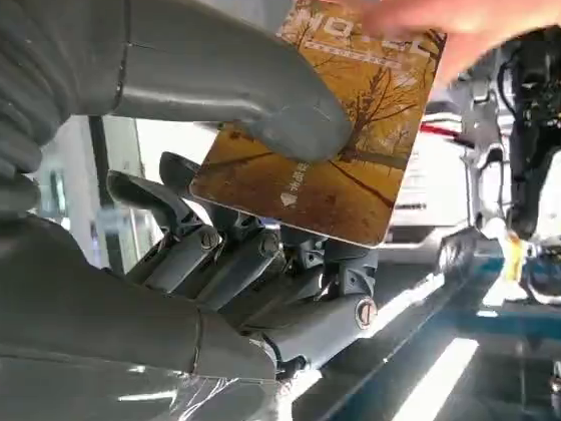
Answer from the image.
please estimate depth for the point at (x=551, y=188)
Use m. No need to be exact.
=> about 1.6 m
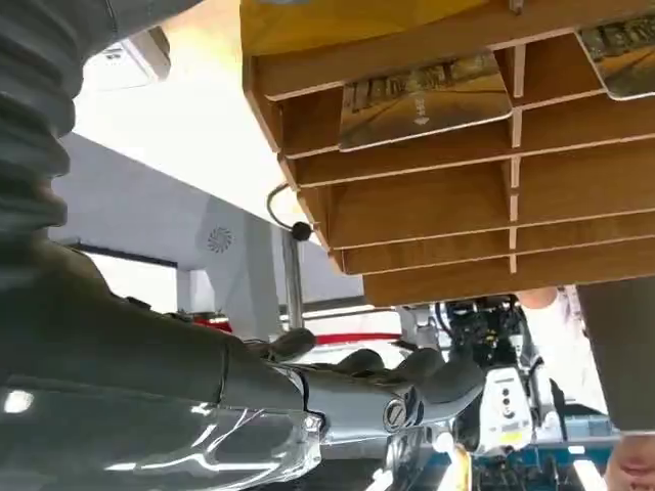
please estimate depth for the point at (x=110, y=255)
Use m. No need to be exact.
=> about 3.5 m
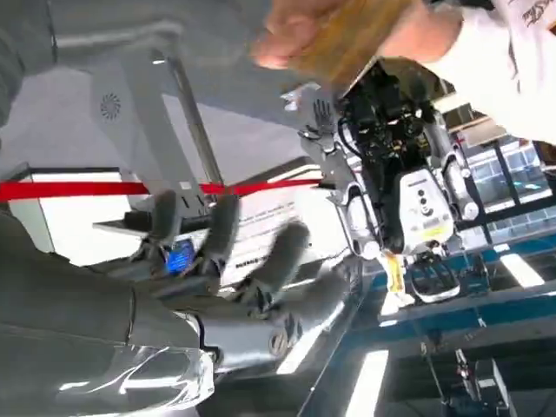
please estimate depth for the point at (x=59, y=228)
Use m. No need to be exact.
=> about 2.9 m
